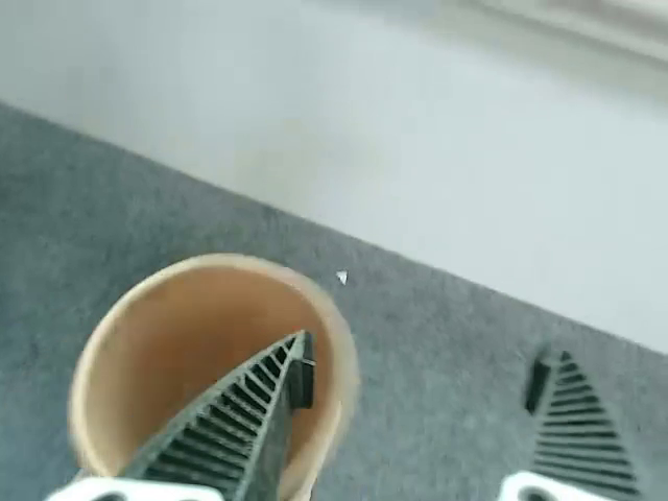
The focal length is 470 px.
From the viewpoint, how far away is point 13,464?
1.039ft

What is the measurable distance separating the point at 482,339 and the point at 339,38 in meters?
0.275

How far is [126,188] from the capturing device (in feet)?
1.646

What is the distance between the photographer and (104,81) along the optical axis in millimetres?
445

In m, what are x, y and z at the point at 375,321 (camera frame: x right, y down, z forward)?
(0.025, 0.064, 0.421)

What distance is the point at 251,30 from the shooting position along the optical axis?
350mm

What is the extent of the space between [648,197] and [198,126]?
1.238ft

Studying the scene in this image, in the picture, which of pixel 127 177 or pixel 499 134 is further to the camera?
pixel 127 177

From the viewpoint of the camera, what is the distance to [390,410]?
368 millimetres

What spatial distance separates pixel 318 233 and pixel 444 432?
8.83 inches

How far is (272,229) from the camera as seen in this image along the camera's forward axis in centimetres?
48.3

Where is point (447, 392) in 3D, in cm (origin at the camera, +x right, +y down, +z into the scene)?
(8.1, 11.5, 38.2)

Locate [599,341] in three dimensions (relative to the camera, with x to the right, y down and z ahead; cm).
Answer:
(22.8, 8.2, 42.8)

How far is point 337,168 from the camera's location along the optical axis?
418 millimetres

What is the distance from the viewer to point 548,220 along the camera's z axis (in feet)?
1.229

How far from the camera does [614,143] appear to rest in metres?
0.310

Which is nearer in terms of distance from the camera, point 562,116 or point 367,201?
point 562,116

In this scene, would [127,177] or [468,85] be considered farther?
[127,177]

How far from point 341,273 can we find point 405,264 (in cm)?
6.5

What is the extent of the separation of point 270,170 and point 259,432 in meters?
0.381

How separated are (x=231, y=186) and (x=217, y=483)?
1.423 ft
